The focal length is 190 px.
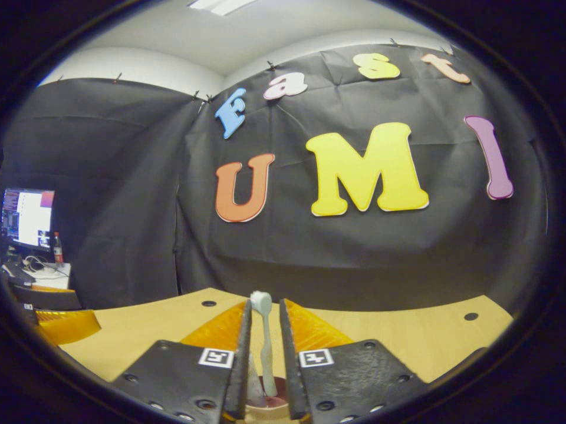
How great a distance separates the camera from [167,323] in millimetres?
374

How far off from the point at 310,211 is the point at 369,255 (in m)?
0.236

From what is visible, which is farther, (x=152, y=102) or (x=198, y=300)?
(x=152, y=102)

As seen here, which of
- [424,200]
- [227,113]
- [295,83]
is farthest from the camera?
[227,113]

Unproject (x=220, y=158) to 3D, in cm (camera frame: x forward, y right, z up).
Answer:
(88.6, -31.0, 31.3)

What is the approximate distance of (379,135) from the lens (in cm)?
49.4

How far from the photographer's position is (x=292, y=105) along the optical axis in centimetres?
69.8

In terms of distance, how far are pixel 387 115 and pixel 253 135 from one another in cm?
57.7

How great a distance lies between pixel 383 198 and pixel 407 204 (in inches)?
2.87

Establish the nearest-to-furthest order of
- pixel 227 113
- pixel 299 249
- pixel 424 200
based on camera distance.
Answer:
pixel 424 200, pixel 299 249, pixel 227 113

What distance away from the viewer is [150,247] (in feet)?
2.613

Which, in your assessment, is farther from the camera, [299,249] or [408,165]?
[299,249]

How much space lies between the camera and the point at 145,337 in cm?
26.4

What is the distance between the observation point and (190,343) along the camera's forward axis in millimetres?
64

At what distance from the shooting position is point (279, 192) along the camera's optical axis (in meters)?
0.664

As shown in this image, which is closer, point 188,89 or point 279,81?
point 279,81

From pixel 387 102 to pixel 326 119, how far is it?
252 millimetres

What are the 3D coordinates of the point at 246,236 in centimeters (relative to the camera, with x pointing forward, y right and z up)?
(69.9, -13.6, -10.5)

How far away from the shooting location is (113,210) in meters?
0.650

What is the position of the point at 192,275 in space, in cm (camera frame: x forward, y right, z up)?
(83.4, -45.7, -37.0)

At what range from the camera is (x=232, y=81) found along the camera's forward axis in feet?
3.532

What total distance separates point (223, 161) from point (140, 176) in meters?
0.480

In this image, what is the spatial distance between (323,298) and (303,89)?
3.097 feet
